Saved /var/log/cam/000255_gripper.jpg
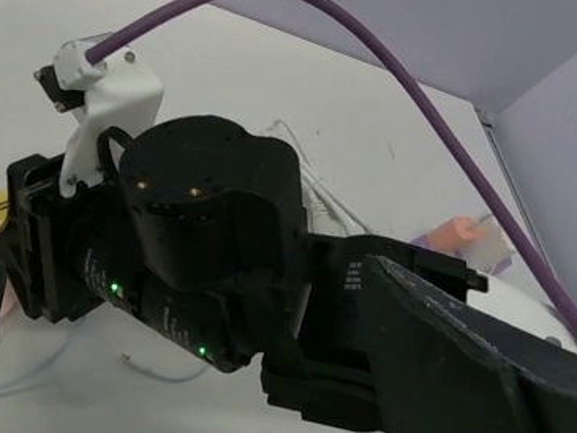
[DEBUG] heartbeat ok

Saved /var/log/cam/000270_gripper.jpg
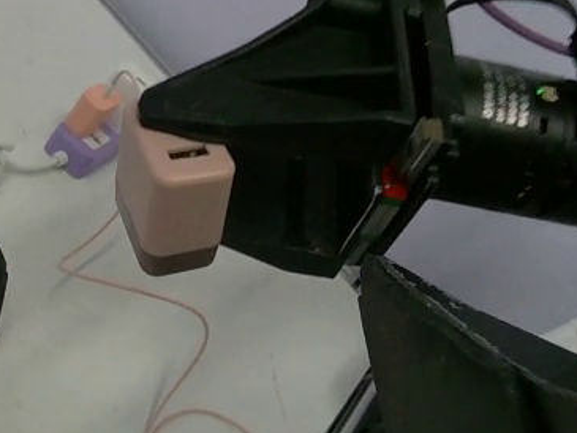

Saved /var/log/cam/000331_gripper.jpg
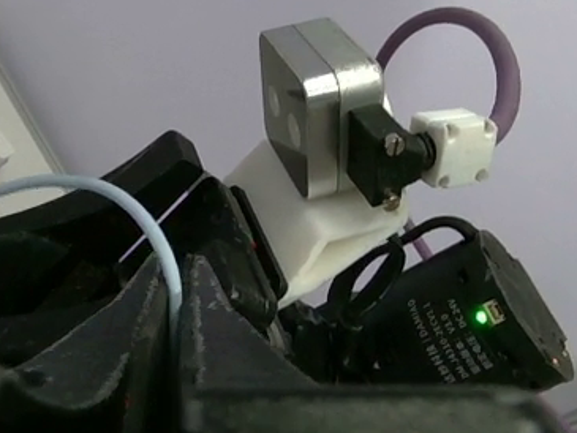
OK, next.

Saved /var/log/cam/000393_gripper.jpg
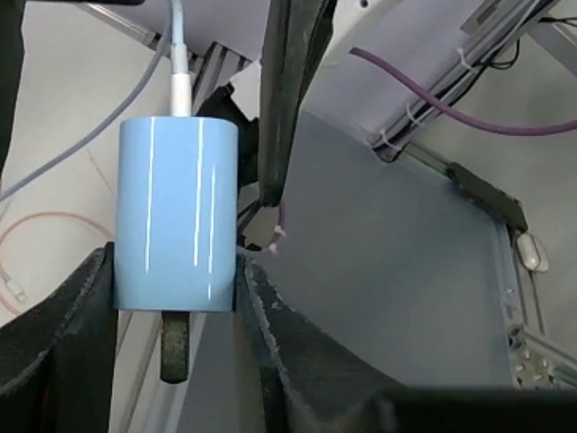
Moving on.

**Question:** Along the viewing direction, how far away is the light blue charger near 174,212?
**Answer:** approx. 128 mm

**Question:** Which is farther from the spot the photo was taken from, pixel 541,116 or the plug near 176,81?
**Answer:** pixel 541,116

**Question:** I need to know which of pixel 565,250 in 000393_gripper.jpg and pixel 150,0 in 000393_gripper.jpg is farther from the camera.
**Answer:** pixel 565,250 in 000393_gripper.jpg

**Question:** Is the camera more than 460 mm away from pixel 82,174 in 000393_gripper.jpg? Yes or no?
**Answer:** yes

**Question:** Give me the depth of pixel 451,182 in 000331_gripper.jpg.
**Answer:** approx. 177 mm

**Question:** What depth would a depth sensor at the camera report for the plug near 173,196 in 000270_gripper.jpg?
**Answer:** approx. 175 mm

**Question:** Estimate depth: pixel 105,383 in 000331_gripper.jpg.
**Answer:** approx. 72 mm

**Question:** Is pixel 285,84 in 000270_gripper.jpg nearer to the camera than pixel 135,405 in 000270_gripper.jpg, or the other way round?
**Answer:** pixel 285,84 in 000270_gripper.jpg

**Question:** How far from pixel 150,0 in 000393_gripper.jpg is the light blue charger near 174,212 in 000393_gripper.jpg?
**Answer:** approx. 785 mm

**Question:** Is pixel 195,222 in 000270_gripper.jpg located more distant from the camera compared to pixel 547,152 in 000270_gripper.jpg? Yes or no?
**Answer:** no

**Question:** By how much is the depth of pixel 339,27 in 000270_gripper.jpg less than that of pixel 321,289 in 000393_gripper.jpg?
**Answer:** 516 mm

